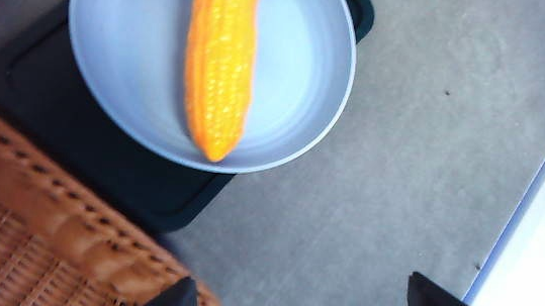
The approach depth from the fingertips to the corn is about 21 centimeters.
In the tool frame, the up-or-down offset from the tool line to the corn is 4 centimeters up.
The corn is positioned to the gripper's left.
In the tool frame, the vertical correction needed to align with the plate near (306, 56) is 3 centimeters up.
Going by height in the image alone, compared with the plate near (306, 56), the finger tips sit lower.
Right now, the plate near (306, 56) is 28 centimeters from the gripper tips.
